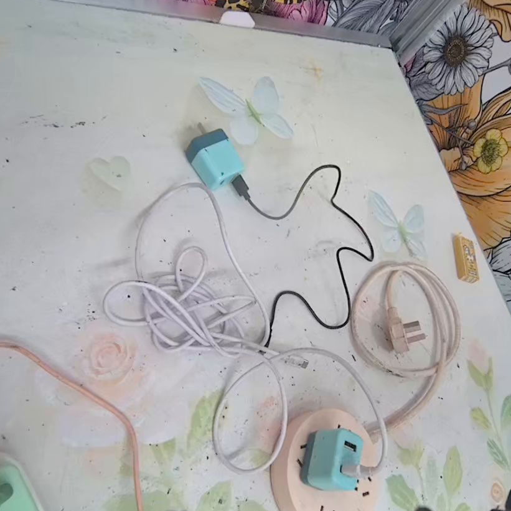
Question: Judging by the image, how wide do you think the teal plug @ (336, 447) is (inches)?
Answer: Somewhere near 2 in.

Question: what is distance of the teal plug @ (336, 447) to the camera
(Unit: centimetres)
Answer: Roughly 33 cm.

